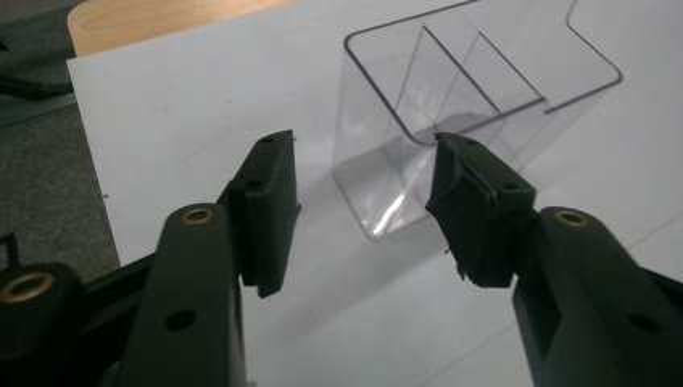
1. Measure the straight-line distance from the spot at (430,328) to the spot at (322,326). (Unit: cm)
About 5.8 cm.
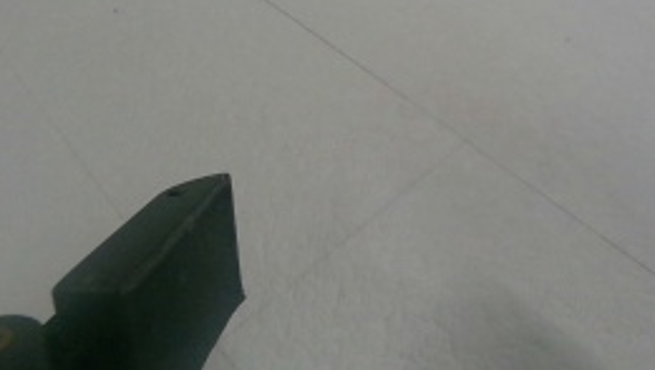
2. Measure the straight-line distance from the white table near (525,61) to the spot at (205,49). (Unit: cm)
About 12.0 cm.
